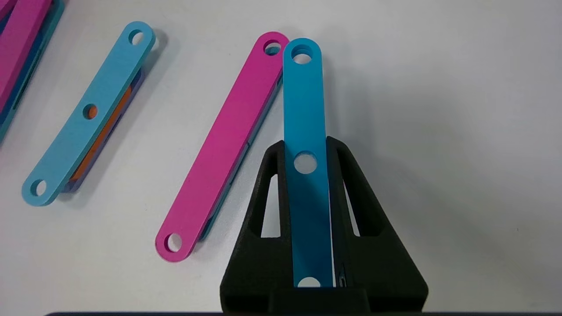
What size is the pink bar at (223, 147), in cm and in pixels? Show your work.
Actual size ≈ 12.9 cm
Edges: (166, 260), (281, 34)
Size in the image = sqrt((281 - 166)^2 + (260 - 34)^2) = 254 px
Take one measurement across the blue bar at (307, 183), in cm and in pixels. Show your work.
Actual size ≈ 10.6 cm
Edges: (300, 38), (312, 276)
Size in the image = sqrt((312 - 300)^2 + (276 - 38)^2) = 238 px
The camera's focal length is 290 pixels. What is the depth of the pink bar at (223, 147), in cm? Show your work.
Distance = focal length * actual size / size in the image = 290 * 12.9 / 254 = 14.7 cm
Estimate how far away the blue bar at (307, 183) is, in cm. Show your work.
Distance = focal length * actual size / size in the image = 290 * 10.6 / 238 = 12.9 cm
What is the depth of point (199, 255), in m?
0.150
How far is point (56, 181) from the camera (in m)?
0.155
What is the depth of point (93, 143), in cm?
16.1
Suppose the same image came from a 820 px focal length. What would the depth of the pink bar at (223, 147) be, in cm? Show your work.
Distance = focal length * actual size / size in the image = 820 * 12.9 / 254 = 41.6 cm
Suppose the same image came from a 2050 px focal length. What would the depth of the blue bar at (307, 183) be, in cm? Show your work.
Distance = focal length * actual size / size in the image = 2050 * 10.6 / 238 = 91.3 cm
